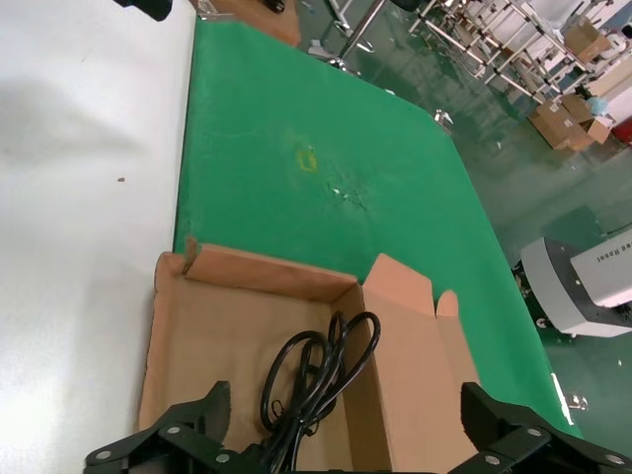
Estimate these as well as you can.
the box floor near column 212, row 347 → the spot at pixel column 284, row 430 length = 96 millimetres
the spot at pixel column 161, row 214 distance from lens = 401 millimetres
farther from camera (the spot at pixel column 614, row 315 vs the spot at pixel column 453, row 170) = the spot at pixel column 614, row 315
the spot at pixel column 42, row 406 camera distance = 270 millimetres
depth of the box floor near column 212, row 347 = 348 millimetres
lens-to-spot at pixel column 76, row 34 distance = 474 millimetres
